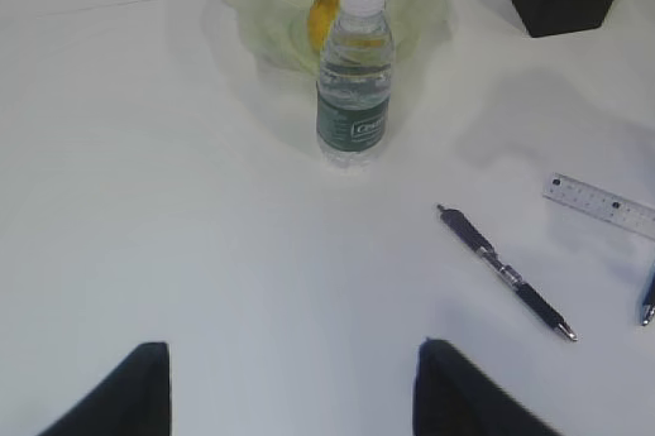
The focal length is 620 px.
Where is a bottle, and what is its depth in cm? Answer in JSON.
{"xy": [359, 47], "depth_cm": 44.8}
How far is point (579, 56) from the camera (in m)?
0.615
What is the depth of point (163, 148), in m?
0.581
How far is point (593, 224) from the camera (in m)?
0.517
